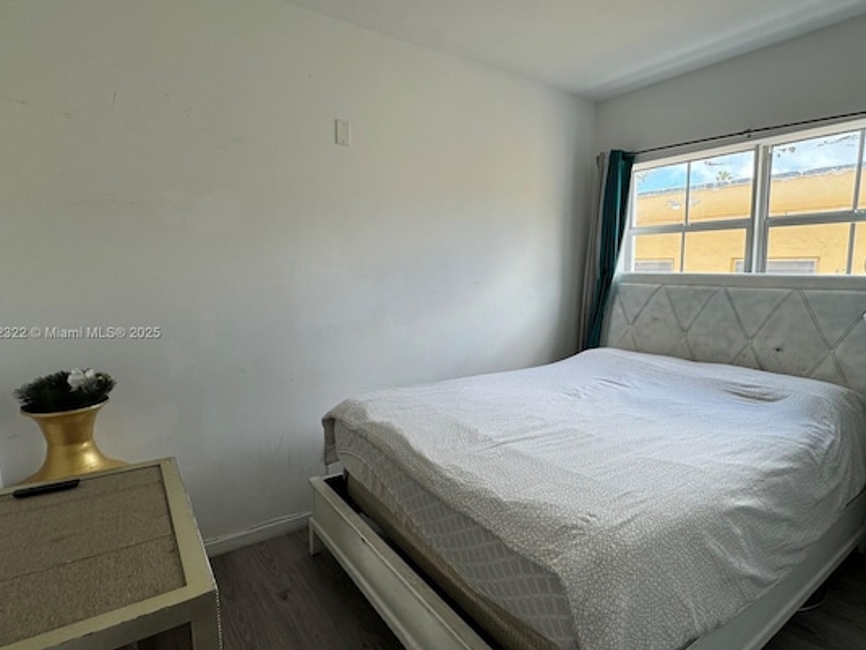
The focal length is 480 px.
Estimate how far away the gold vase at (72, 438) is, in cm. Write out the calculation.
Opposite edges: (31, 475), (125, 463)
Real size: about 34.0 cm
Size in the image = sqrt((125 - 31)^2 + (475 - 463)^2) = 95 px
Distance = focal length * real size / size in the image = 480 * 34.0 / 95 = 171.8 cm
